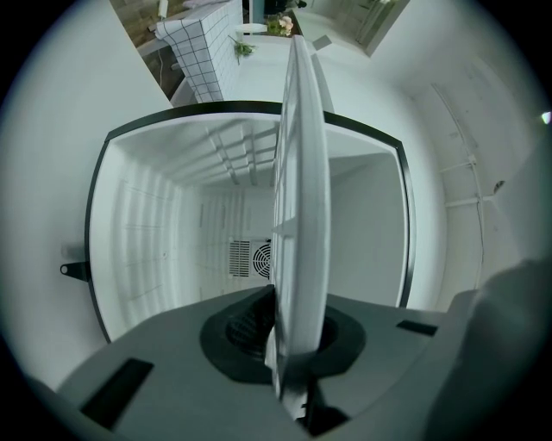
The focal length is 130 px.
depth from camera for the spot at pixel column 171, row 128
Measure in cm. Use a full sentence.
The distance from the camera to the spot at pixel column 171, row 128 is 10.9 cm.
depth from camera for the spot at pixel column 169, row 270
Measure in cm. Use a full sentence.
The distance from the camera to the spot at pixel column 169, row 270 is 26.1 cm.
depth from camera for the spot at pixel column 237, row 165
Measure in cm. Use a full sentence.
The distance from the camera to the spot at pixel column 237, row 165 is 21.0 cm.
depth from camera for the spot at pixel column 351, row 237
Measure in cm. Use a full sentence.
The distance from the camera to the spot at pixel column 351, row 237 is 22.1 cm.
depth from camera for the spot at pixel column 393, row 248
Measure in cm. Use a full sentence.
The distance from the camera to the spot at pixel column 393, row 248 is 13.8 cm.
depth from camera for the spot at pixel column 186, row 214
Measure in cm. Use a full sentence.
The distance from the camera to the spot at pixel column 186, row 214 is 29.9 cm.
